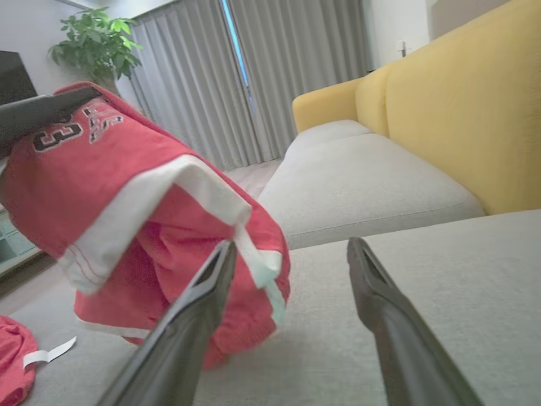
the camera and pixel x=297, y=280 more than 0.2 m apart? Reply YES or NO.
YES
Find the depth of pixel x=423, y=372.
0.054 m
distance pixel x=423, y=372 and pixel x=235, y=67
3.848 m
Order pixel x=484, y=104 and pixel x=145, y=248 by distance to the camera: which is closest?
pixel x=145, y=248
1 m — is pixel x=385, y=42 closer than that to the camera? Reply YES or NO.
NO
